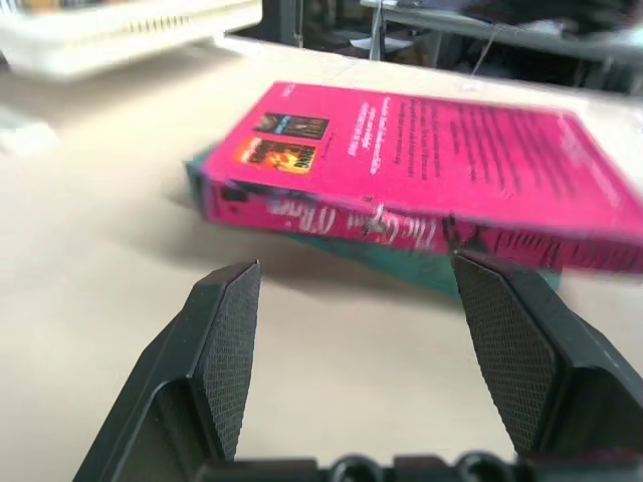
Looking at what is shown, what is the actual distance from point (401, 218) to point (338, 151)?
6.6 centimetres

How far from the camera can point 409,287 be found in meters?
0.22

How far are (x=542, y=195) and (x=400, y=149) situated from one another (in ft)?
0.26

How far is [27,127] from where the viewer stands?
0.36 m

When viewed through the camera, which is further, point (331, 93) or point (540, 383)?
point (331, 93)

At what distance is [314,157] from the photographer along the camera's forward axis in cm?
21.6

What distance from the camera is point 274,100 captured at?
277 mm

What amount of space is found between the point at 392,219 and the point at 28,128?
36.6 cm

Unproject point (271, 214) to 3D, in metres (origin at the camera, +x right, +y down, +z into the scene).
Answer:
(-0.024, -0.014, 0.192)

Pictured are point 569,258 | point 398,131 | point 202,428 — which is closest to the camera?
point 202,428

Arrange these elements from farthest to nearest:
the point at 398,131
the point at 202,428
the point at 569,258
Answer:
the point at 398,131
the point at 569,258
the point at 202,428

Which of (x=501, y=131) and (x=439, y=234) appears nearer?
(x=439, y=234)

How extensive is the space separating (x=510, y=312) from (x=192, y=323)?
0.06m

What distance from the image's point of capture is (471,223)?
17.3cm

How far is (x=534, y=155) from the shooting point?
22.8 centimetres

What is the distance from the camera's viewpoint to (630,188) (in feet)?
0.66

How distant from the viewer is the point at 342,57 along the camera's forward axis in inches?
23.14

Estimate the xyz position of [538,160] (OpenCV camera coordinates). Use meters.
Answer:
(0.123, -0.047, 0.224)

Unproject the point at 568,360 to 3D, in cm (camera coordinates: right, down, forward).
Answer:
(3.8, 1.8, 6.1)

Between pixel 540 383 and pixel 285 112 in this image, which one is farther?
pixel 285 112

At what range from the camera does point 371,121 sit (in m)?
0.25

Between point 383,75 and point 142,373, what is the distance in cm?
54.9

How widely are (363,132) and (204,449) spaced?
0.688ft
